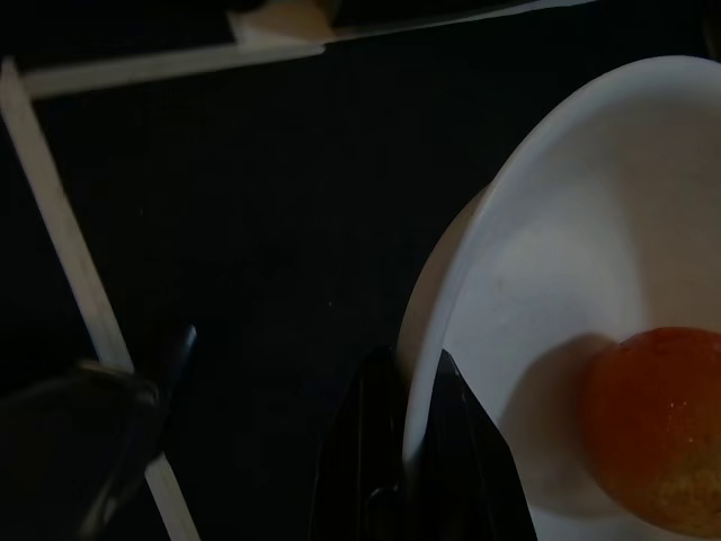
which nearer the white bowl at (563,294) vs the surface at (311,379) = white bowl at (563,294)
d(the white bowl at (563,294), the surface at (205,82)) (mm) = 609
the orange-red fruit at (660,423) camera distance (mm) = 114
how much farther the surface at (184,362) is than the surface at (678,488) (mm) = 482
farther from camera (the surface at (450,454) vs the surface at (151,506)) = surface at (151,506)
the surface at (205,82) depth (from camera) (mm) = 612
